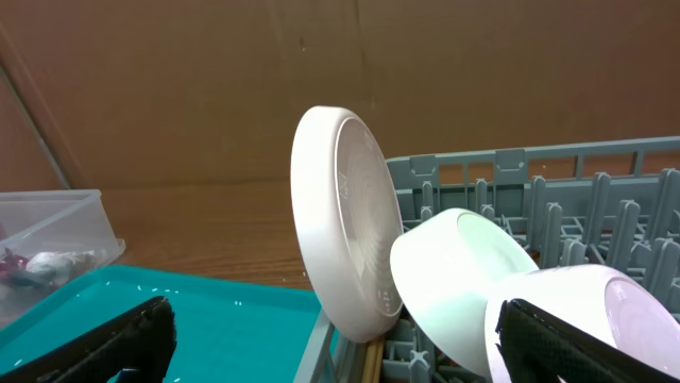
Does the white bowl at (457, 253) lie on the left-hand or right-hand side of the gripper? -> right
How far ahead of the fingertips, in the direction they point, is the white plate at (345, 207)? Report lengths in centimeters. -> 11.6 centimeters
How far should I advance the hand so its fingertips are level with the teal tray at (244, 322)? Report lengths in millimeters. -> 192 millimeters
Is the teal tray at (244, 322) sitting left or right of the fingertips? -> left
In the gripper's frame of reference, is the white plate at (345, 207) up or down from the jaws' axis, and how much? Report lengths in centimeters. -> down: 2.7 centimeters
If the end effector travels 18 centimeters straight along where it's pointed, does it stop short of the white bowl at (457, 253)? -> no
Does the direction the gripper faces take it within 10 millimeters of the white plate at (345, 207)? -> no
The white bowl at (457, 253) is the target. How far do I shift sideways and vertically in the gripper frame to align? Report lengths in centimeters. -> right: 7.3 centimeters, down: 5.2 centimeters
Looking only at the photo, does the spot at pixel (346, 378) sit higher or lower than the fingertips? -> lower
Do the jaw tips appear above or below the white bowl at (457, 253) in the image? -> below
